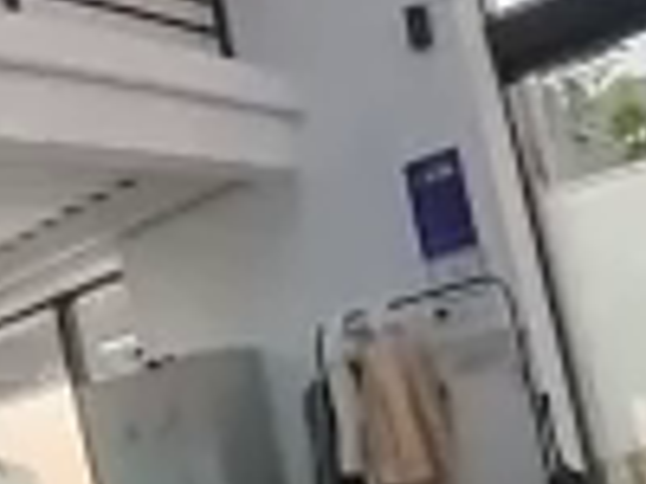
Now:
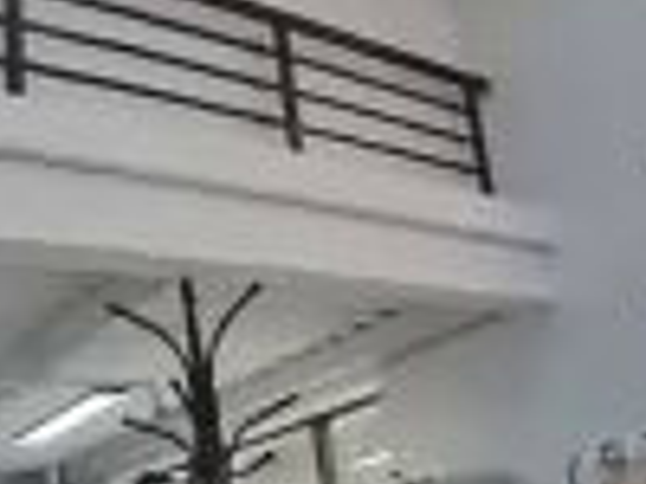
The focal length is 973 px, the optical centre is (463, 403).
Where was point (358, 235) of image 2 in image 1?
[93, 101]
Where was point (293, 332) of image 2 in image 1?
[28, 206]
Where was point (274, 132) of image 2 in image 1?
out of view
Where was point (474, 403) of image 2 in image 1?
[214, 274]
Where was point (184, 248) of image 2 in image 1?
out of view
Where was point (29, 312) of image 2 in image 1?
out of view
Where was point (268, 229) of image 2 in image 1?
out of view
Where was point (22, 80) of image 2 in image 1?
out of view
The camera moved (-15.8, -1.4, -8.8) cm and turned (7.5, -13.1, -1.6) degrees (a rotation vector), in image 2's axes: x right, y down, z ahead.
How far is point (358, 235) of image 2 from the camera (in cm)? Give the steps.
Match in image 1: (93, 101)
Lens distortion: too large to triangulate
Depth ≈ 408.2 cm
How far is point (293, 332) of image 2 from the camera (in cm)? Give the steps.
Match in image 1: (28, 206)
Lens distortion: too large to triangulate
Depth ≈ 532.9 cm
